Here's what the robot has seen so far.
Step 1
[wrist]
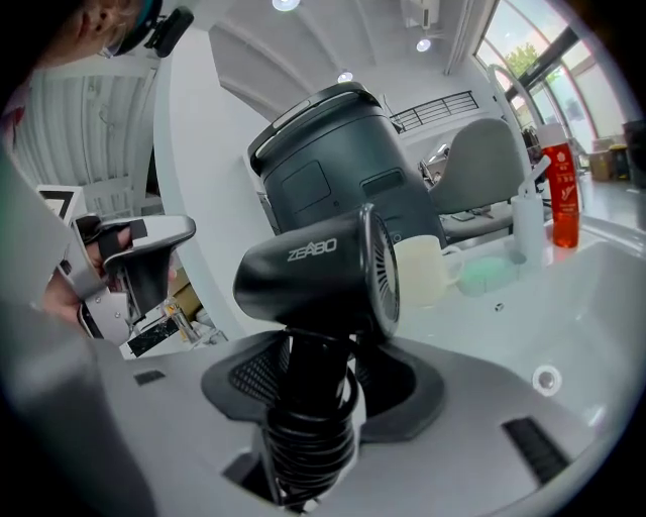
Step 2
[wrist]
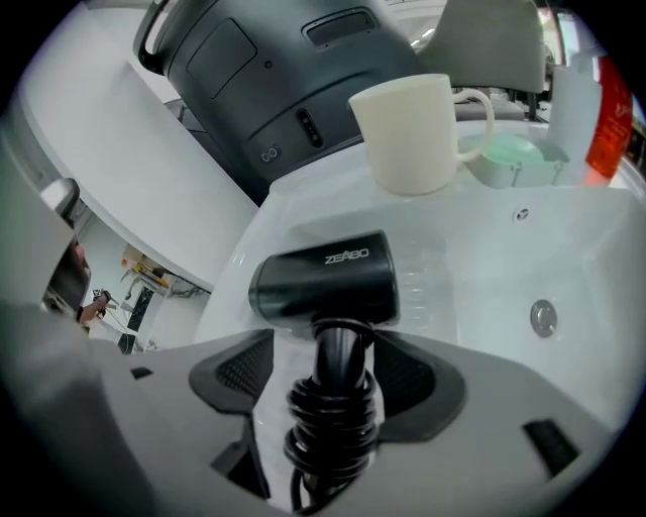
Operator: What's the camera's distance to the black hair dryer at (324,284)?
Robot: approx. 104 mm
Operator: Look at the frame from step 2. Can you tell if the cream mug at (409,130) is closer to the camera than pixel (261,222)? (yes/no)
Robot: yes
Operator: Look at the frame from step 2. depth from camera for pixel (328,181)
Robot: approx. 199 mm
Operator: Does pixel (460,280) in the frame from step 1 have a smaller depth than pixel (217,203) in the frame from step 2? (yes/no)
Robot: yes
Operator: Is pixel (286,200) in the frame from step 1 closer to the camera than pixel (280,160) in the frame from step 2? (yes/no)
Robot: no
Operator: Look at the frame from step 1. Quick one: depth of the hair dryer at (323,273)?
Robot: approx. 77 mm
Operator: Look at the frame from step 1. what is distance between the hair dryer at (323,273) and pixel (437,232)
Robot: approx. 479 mm
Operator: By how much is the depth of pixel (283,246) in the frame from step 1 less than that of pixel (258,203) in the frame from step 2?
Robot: 344 mm
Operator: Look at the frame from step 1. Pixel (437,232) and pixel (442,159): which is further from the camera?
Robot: pixel (442,159)
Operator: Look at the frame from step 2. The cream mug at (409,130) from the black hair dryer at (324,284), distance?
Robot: approx. 126 mm
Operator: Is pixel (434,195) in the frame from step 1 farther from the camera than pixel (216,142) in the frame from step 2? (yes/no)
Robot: yes
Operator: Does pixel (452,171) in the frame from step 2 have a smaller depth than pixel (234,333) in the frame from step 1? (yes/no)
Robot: yes
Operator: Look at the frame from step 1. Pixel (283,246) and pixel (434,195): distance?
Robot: approx. 644 mm
